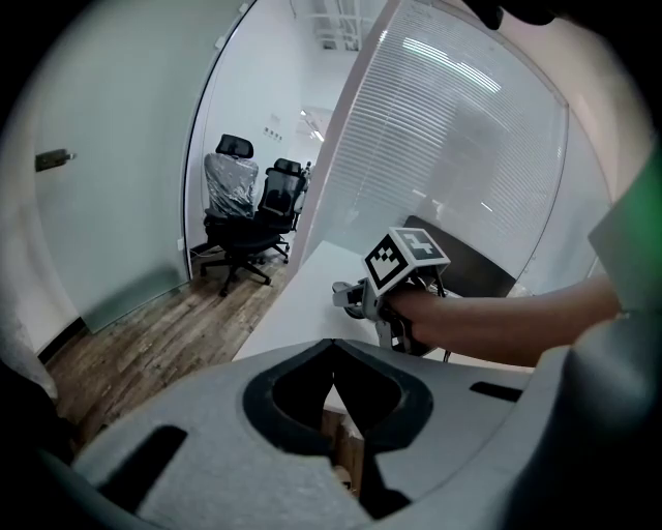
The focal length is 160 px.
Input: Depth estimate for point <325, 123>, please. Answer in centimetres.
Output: around 238.9 cm
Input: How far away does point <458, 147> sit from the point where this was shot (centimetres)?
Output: around 46.0 cm
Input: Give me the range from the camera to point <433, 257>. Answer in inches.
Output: around 6.4 in
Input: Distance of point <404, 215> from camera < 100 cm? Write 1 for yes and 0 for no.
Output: 1
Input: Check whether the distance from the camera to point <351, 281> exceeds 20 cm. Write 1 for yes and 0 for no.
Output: 1
